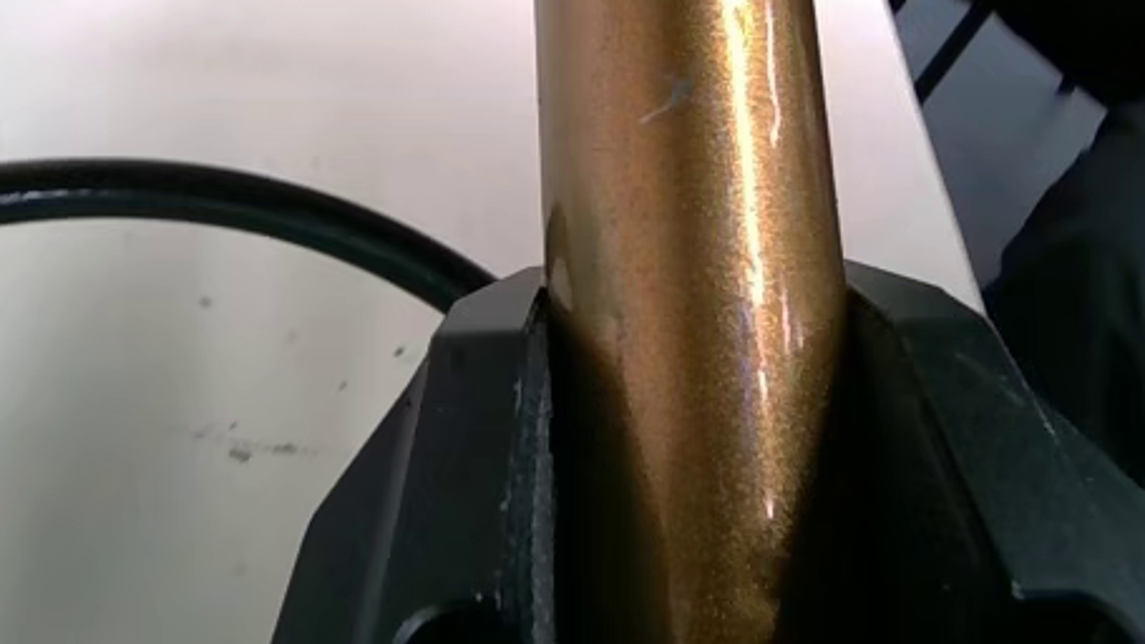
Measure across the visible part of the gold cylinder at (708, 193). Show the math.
True size ≈ 2.3 cm
Endpoints: (544, 200), (830, 189)
Apparent size = √((830 − 544)² + (200 − 189)²) = 286 px
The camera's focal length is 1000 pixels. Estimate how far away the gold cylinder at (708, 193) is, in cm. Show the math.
Depth = focal length × true size ÷ apparent size = 1000 × 2.3 ÷ 286 = 8.0 cm
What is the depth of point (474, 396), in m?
0.069
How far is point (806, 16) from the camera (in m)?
0.087
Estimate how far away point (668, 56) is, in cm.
7.9
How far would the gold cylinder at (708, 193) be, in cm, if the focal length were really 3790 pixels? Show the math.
Depth = focal length × true size ÷ apparent size = 3790 × 2.3 ÷ 286 = 30.5 cm
